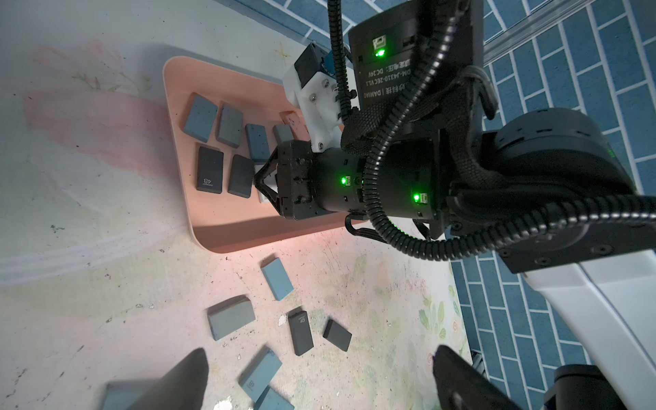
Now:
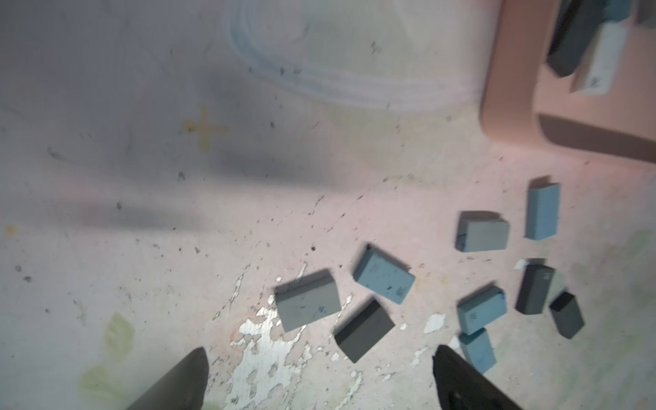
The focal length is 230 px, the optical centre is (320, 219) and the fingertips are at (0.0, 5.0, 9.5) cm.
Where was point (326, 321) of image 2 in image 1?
out of view
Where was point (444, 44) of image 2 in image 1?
[135, 205]
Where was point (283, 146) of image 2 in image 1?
out of view
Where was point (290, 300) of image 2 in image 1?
out of view
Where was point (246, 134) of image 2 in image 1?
out of view
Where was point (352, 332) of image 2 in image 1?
out of view
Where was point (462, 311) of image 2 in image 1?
[241, 385]
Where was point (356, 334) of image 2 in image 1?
out of view
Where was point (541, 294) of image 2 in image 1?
[305, 333]
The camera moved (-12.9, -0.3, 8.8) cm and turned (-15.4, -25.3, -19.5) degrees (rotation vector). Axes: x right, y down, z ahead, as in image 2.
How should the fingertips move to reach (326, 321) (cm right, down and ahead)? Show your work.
In image 1: out of view, so can't triangulate
Depth ≈ 17.7 cm
Right of the camera ≈ 0.4 cm
Down from the camera ≈ 7.3 cm
From the fingertips = (right, down, depth) - fingertips = (0.4, 7.3, 17.7) - (0.0, 5.0, 9.5) = (0.4, 2.3, 8.2) cm
Would the fingertips close on that exact spot? no
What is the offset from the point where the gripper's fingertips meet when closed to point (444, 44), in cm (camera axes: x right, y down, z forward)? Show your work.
In image 1: (135, 205)
Lens distortion: small
Without the rotation = (135, 205) rotated by (15.4, 25.3, 19.5) degrees = (278, 111)
Disparity in x = 278 - 444 = -166 px
Pixels from centre = 278 - 320 = -42 px
Depth = (focal length · move right - pixels from centre · move ahead) / disparity = (230 · (-12.9) - (-42) · 8.8) / (-166) = (-2967 - (-369.6)) / (-166) = -2597.4 / (-166) = 15.6 cm
Right of the camera ≈ 8.4 cm
Down from the camera ≈ -11.2 cm
From the fingertips = (right, down, depth) - fingertips = (8.4, -11.2, 15.6) - (0.0, 5.0, 9.5) = (8.4, -16.2, 6.1) cm
Would the fingertips close on that exact spot? no
